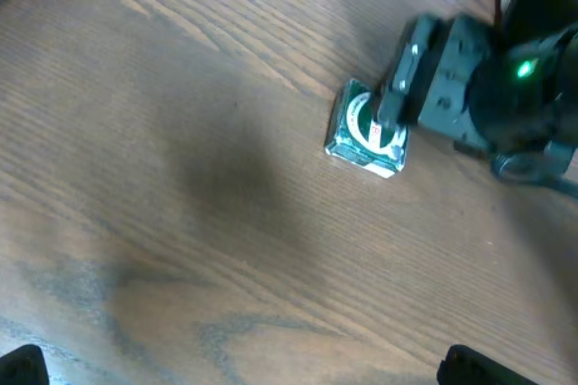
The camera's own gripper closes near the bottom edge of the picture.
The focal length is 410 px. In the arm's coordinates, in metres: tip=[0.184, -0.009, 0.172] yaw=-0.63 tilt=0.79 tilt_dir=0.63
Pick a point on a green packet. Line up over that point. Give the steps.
Green packet: at (369, 144)
Where the gripper would land: (155, 353)
Gap right in the image ≈ 0.153 m
Gap up in the image ≈ 0.157 m
Image right, in the arm's axes = (cos(yaw), sin(yaw)) = (cos(-0.63), sin(-0.63)) = (0.808, -0.589)
Image up, in the arm's axes = (-sin(yaw), cos(yaw)) = (0.589, 0.808)
Move = gap right × image right + gap up × image up = 0.153 × (0.808, -0.589) + 0.157 × (0.589, 0.808) = (0.216, 0.037) m
Target = tip + move = (0.184, -0.009) + (0.216, 0.037) = (0.400, 0.028) m
Distance to move = √(0.216² + 0.037²) = 0.219 m
Lined up before the move (within 0.02 m)? 0.219 ≥ 0.02, so no
